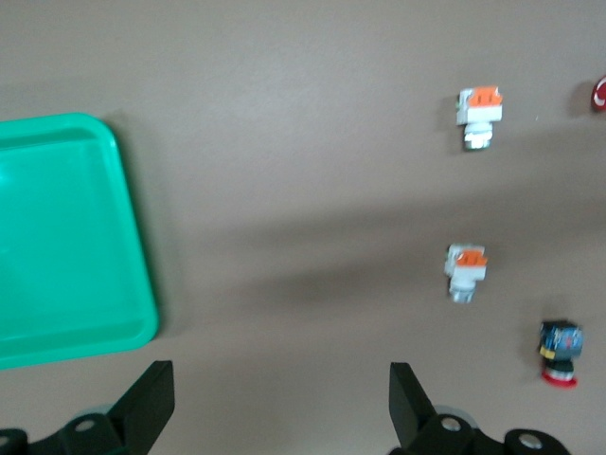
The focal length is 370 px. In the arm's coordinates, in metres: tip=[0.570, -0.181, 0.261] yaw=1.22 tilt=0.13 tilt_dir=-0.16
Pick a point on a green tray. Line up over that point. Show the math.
Green tray: pixel (77, 299)
Spot straight below the gripper: (291, 234)
Gap right in the picture ≈ -0.258 m
Gap up in the picture ≈ -0.073 m
Picture right, in the arm's axes = (cos(yaw), sin(yaw)) = (cos(1.22), sin(1.22)) = (0.344, 0.939)
Picture up, in the arm's axes = (-sin(yaw), cos(yaw)) = (-0.939, 0.344)
Move = gap right × picture right + gap up × picture up = -0.258 × (0.344, 0.939) + (-0.073) × (-0.939, 0.344) = (-0.020, -0.267) m
Goal = tip + move = (0.570, -0.181) + (-0.020, -0.267) = (0.550, -0.448) m
Distance to move = √((-0.020)² + (-0.267)²) = 0.268 m
Lined up already (within 0.02 m)? 0.268 ≥ 0.02, so no
